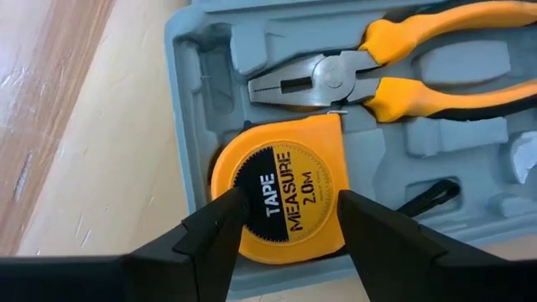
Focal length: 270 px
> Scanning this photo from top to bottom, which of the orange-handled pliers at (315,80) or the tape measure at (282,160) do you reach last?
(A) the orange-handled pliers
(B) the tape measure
B
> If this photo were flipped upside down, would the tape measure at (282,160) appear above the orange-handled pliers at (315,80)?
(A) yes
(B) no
A
